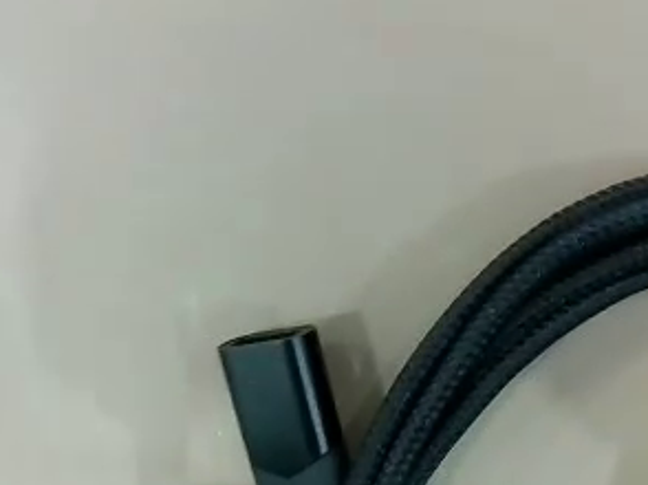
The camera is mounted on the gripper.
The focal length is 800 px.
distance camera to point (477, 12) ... 5 inches.
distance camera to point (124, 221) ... 6 inches.
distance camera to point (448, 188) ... 5 inches.
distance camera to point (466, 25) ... 5 inches.
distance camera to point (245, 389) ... 5 inches.
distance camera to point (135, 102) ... 6 inches.
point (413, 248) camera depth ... 5 inches.
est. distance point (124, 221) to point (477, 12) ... 3 inches.
